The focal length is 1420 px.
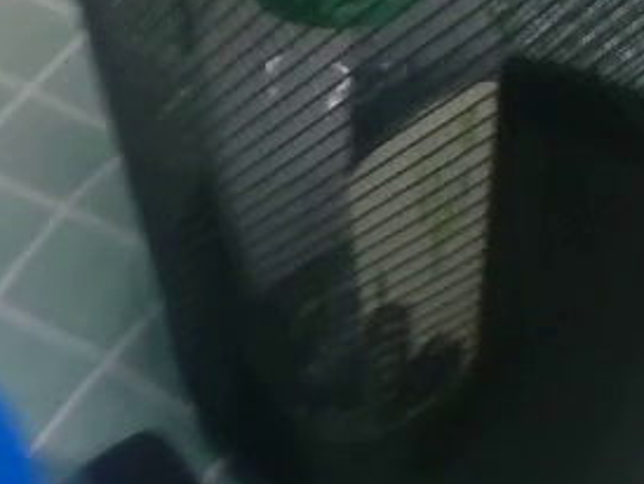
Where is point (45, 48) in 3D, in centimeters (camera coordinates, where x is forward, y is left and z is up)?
(56.1, 10.7, 7.5)

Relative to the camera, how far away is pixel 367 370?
0.340 meters

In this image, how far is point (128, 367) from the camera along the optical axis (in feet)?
1.504

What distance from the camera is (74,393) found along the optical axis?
45.3 centimetres

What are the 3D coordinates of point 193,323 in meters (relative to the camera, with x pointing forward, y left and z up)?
(0.362, 0.033, -0.021)

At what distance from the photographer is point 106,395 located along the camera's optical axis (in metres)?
0.452

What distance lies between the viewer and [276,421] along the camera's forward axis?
373 millimetres

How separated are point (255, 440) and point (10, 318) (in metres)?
0.123

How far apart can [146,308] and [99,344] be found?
0.020m

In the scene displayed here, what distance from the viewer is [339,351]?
33.6 centimetres

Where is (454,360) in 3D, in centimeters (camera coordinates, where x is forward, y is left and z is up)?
(33.5, -3.1, -2.8)

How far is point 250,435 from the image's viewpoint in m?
0.391

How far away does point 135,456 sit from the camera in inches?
15.87

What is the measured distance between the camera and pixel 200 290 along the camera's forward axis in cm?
34.3
